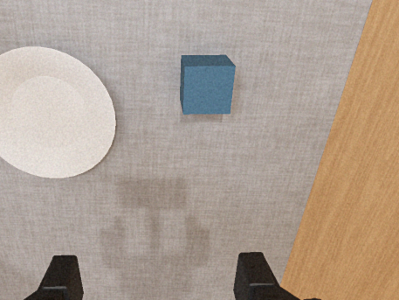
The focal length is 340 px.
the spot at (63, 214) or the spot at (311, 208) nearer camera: spot at (63, 214)
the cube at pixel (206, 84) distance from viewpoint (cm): 36
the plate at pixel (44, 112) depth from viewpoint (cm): 40
